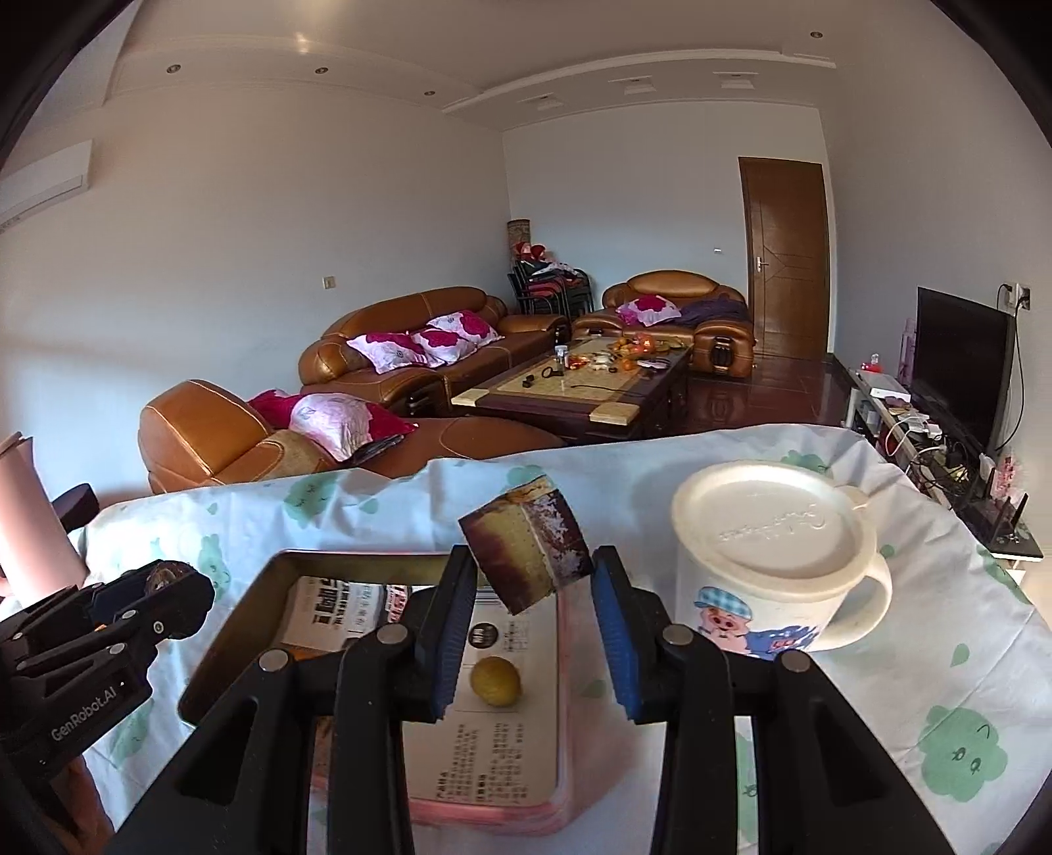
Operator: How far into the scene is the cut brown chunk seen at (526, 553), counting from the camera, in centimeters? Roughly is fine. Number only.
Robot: 11
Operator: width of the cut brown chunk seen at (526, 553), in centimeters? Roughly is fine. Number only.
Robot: 3
